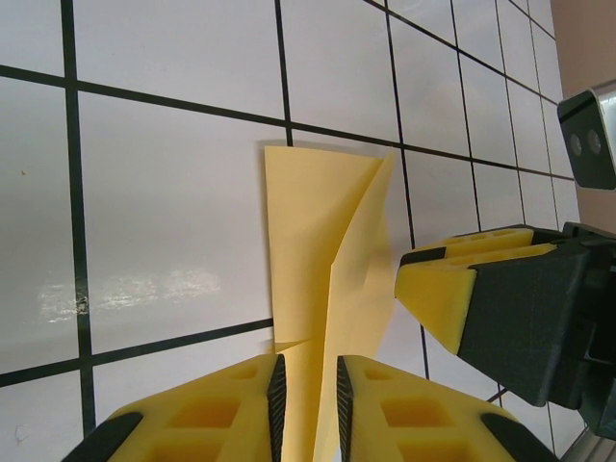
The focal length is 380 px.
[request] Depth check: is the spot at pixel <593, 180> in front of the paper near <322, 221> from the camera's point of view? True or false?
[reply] True
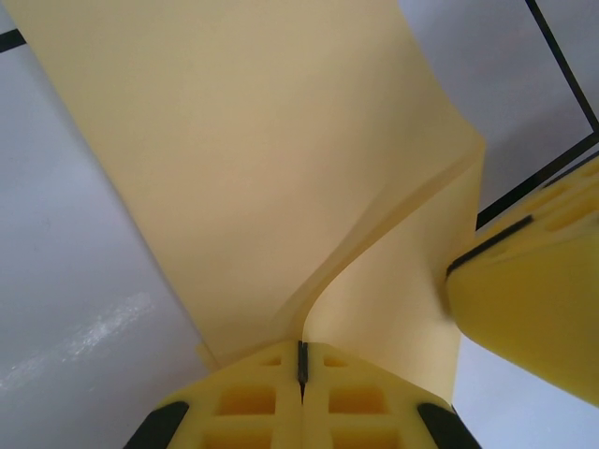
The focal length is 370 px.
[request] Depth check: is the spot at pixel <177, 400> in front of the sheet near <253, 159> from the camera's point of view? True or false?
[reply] True
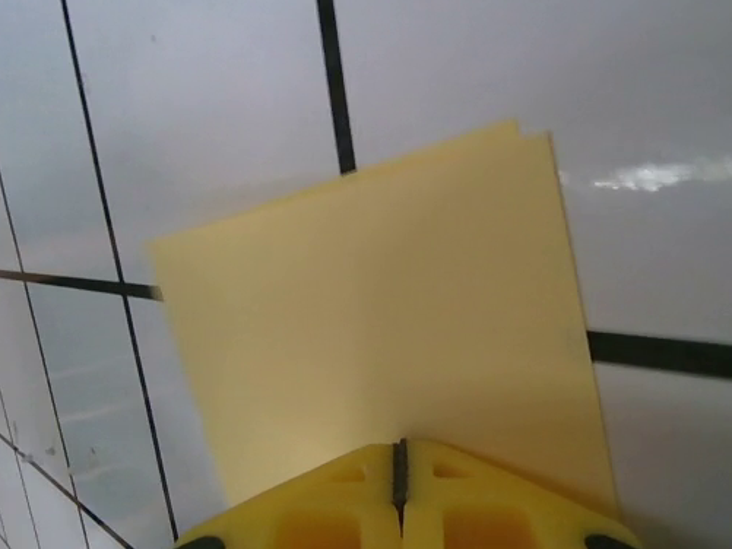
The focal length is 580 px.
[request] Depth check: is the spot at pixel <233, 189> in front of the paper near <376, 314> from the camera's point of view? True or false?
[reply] False
